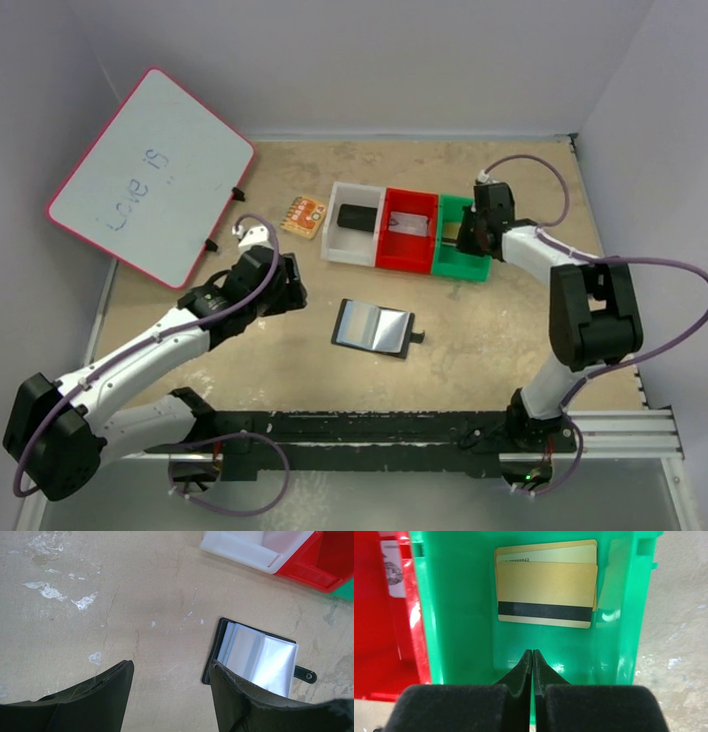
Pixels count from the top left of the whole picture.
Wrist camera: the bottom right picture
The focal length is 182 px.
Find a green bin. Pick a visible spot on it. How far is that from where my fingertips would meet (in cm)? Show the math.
Where the fingertips would meet: pixel (532, 653), depth ≈ 15.0 cm
Green bin: pixel (458, 615), depth ≈ 12.8 cm
Ahead = object depth − fingertip depth = 12.8 − 15.0 = -2.2 cm
Right of the fingertips ≈ -5.2 cm
Down from the fingertips ≈ -2.9 cm
Distance = √(ahead² + right² + down²) = √((-2.2)² + (-5.2)² + (-2.9)²) = 6.3 cm
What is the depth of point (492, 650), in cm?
18.5
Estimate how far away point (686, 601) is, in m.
0.15
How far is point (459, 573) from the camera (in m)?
0.13
